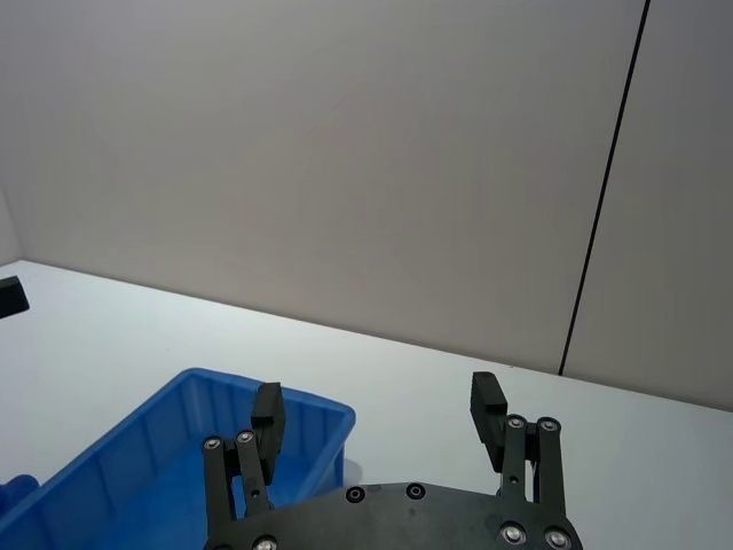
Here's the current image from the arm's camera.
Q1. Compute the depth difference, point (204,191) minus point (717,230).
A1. 21 cm

